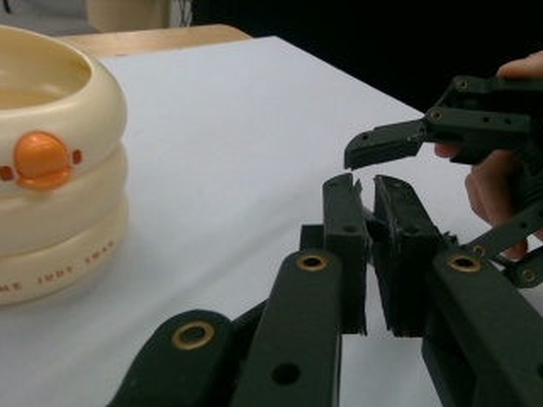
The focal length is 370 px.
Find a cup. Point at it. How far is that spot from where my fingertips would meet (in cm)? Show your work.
Where the fingertips would meet: pixel (360, 210), depth ≈ 11.2 cm
Cup: pixel (34, 195), depth ≈ 14.7 cm
Ahead = object depth − fingertip depth = 14.7 − 11.2 = 3.5 cm
Right of the fingertips ≈ -12.7 cm
Down from the fingertips ≈ -0.5 cm
Straight-line distance = √(ahead² + right² + down²) = √(3.5² + (-12.7)² + (-0.5)²) = 13.2 cm
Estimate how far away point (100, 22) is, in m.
2.017
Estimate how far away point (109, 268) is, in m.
0.206
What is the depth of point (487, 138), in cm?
17.7
